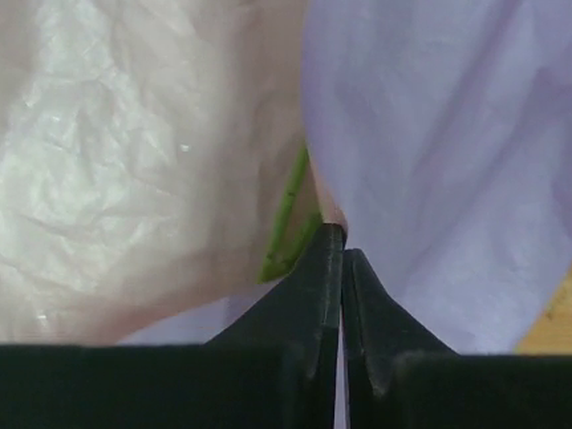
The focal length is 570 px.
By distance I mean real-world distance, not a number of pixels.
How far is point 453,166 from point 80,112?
5.10 inches

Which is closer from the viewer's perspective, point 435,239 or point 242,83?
point 242,83

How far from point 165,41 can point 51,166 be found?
5.3 centimetres

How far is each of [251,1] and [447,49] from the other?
0.070m

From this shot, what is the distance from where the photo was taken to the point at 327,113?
0.188 metres

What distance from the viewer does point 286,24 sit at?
188 millimetres

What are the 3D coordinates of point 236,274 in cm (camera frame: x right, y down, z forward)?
(-1.6, 2.1, 20.6)

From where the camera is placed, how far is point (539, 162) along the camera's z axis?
0.216m

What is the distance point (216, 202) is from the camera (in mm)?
199

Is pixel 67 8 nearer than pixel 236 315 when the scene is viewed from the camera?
Yes

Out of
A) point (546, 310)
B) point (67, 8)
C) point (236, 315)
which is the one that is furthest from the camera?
point (546, 310)

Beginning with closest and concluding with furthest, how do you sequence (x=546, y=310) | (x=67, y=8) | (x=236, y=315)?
(x=67, y=8), (x=236, y=315), (x=546, y=310)

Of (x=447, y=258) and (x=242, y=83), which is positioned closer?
(x=242, y=83)

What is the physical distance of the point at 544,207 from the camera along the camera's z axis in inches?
8.61

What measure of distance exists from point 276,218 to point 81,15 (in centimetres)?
8.9

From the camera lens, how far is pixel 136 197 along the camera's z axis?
194mm

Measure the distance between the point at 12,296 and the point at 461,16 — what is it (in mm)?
177

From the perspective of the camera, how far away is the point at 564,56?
208mm

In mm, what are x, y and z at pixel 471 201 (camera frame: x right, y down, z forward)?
(72, -5, 214)

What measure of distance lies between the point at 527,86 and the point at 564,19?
1.17 inches

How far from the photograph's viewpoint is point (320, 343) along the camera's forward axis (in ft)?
0.275

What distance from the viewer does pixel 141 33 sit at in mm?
182

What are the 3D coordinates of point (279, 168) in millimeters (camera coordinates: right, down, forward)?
(-2, -16, 200)
